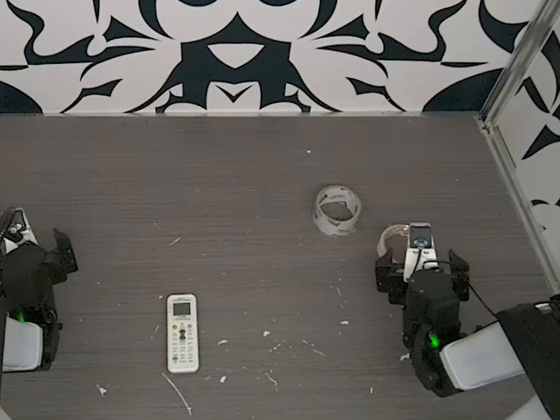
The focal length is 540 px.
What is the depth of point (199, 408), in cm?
84.0
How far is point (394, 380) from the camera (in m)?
0.86
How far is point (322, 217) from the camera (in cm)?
101.3
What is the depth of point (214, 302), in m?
0.94
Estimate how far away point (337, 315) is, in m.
0.94
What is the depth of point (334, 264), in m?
1.01
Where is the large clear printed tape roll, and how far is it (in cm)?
(329, 226), 100.8 cm
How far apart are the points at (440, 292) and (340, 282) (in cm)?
26.3
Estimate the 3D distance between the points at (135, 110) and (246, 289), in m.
0.52
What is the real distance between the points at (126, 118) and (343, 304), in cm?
62.7
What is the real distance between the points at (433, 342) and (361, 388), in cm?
17.2
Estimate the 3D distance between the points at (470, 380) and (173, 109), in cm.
83.2
